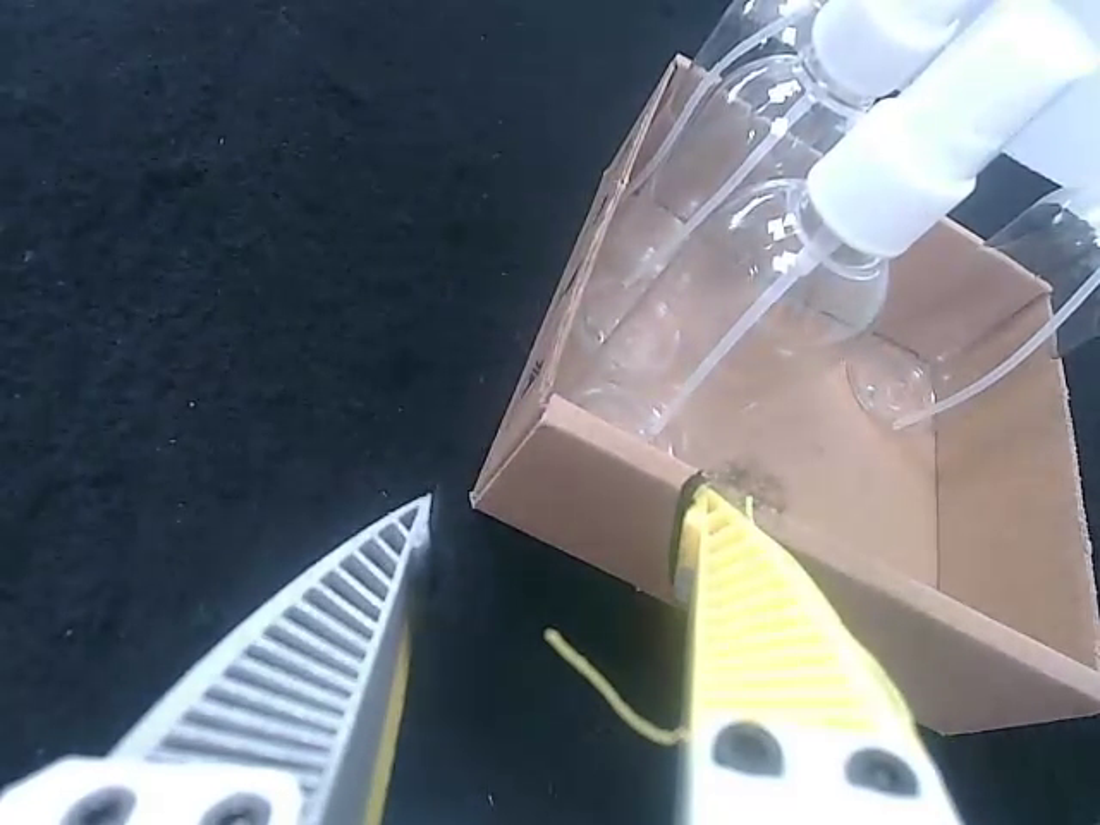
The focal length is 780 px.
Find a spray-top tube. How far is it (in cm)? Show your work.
Pixel: (911, 158)
Endpoints: (915, 83), (985, 163)
Apparent size = √((985 − 915)² + (163 − 83)²) = 106 px
Physical size ≈ 1.8 cm
Distance from the camera = focal length × physical size ÷ apparent size = 780 × 1.8 ÷ 106 = 13.2 cm
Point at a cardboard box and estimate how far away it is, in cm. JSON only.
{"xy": [941, 537], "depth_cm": 26.2}
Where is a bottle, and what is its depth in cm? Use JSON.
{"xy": [777, 282], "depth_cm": 15.8}
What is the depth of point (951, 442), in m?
0.282
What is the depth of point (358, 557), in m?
0.116
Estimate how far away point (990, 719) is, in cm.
20.4
